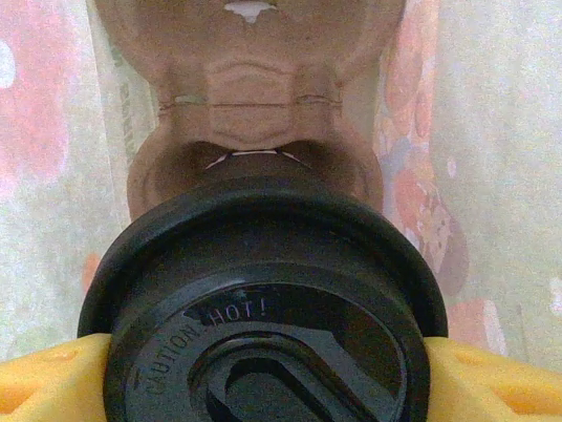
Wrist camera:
So how far is the point at (337, 266) from the point at (380, 21)? Report lengths in cm. Number only.
10.4
Please compute the straight-line distance between the point at (550, 366) and the point at (340, 414). Report lengths in cm. Number only.
4.8
The point at (393, 355) — depth? Report lengths in cm. Number only.
7.9
